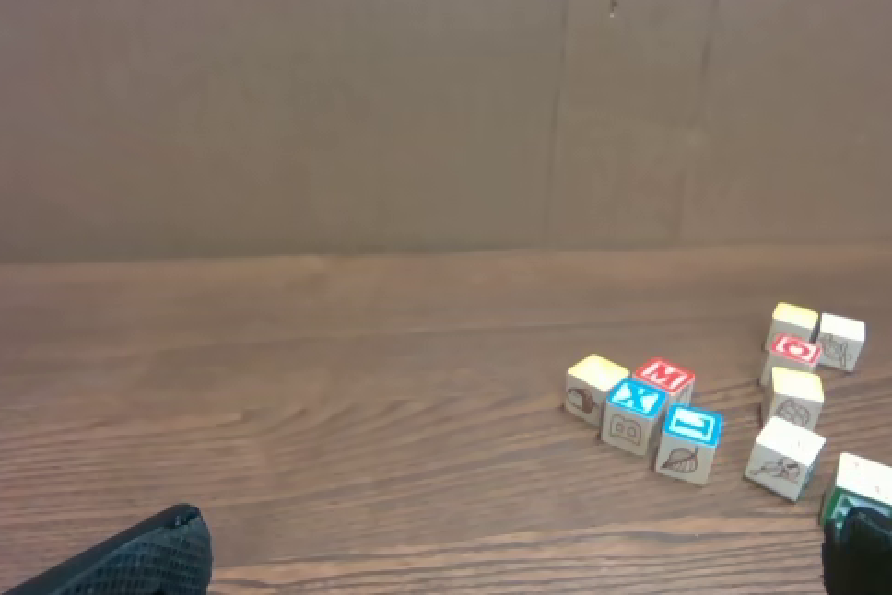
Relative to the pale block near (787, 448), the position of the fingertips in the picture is lower.
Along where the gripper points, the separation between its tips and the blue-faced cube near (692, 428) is 21 centimetres.
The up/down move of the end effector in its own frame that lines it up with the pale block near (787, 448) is 13 centimetres down.
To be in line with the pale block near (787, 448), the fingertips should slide 15 centimetres right.
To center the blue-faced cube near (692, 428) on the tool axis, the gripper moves 10 centimetres right and 13 centimetres down.
